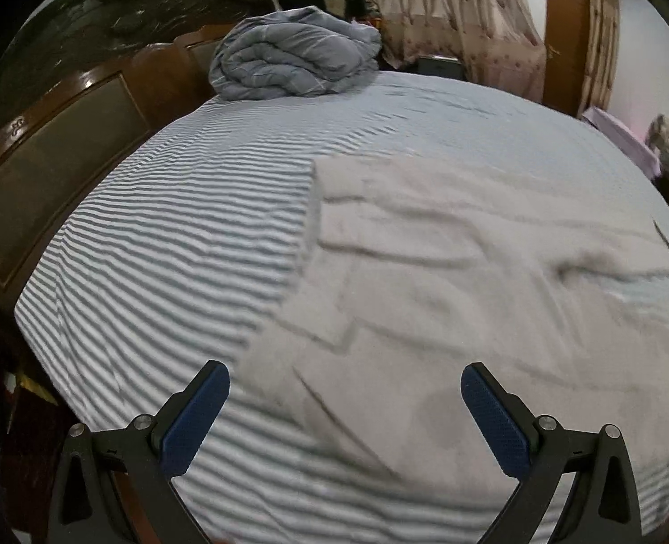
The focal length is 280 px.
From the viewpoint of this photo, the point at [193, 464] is 0.16m away.
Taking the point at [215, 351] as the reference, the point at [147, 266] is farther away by 0.07m.
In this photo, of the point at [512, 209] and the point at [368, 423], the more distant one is the point at [512, 209].
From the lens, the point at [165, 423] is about 0.06m away.
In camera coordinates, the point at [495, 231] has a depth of 0.26m.
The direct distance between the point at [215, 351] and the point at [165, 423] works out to 0.17m.
